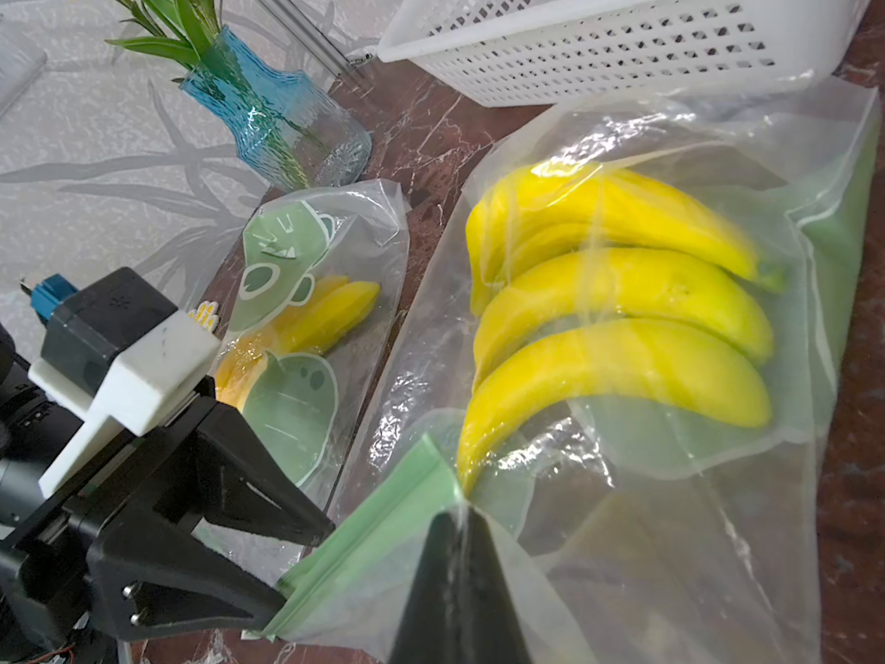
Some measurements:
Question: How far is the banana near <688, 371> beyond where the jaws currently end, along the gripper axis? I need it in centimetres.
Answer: 8.3

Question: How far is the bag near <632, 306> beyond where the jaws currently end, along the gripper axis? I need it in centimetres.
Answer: 11.2

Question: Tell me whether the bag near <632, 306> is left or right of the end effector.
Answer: right

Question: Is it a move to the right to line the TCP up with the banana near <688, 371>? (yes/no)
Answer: yes

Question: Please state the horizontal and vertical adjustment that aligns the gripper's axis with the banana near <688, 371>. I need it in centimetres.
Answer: 8.8 to the right; 2.8 down

